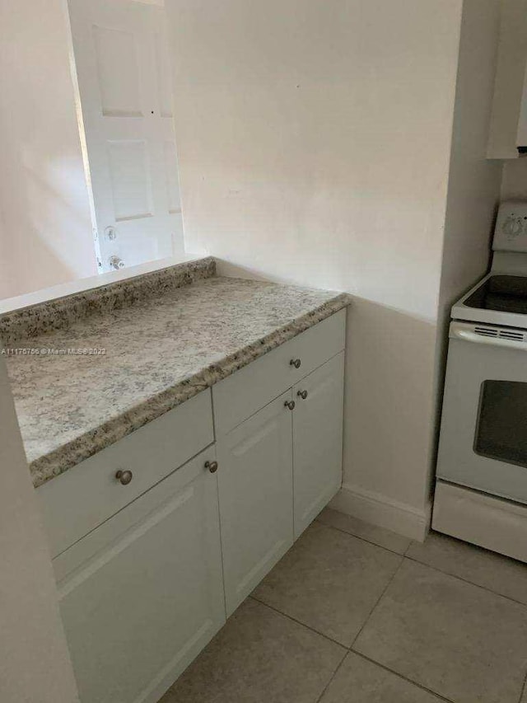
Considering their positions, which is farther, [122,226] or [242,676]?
[122,226]

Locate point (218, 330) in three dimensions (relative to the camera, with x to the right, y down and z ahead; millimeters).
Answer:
(-122, -58, 1470)

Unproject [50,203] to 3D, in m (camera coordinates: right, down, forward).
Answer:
(-1.26, -0.88, 3.20)

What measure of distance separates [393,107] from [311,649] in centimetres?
158

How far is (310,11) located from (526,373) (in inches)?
49.1

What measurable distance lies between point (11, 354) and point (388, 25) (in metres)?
1.34

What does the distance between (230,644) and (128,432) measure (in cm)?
92

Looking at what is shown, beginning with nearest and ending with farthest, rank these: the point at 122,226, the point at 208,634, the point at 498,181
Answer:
the point at 208,634
the point at 498,181
the point at 122,226

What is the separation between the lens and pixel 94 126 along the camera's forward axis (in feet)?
8.22

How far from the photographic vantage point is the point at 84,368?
124 cm

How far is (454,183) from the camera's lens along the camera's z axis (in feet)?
5.16

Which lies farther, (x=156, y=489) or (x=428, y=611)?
(x=428, y=611)

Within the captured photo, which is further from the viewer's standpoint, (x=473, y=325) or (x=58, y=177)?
(x=58, y=177)

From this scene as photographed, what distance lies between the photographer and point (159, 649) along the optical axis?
1.24 m

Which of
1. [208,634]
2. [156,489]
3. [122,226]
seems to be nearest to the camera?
[156,489]

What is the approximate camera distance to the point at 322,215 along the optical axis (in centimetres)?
176

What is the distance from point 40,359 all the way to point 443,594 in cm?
141

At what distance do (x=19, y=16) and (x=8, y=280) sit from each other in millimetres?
1576

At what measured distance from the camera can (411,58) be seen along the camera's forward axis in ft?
4.85

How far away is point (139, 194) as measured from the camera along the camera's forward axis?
279 cm

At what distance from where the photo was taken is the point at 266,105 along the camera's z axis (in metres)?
1.74

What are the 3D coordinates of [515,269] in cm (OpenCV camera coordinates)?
(97, -31, 206)

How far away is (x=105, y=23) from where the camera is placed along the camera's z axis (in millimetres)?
2445
